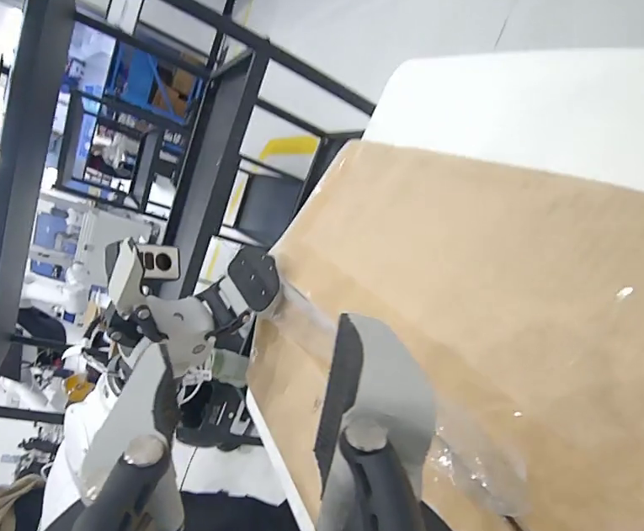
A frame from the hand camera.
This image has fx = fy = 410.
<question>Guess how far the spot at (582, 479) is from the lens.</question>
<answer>14.0 centimeters.</answer>
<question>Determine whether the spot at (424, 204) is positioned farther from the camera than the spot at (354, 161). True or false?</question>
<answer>False.</answer>
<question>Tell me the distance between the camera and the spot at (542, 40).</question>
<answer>121.7 centimeters.</answer>
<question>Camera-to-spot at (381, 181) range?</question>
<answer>29.9 centimeters.</answer>
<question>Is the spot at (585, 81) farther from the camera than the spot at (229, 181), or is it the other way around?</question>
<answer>The spot at (229, 181).</answer>
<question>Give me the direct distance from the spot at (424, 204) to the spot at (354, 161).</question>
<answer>9.8 centimeters.</answer>
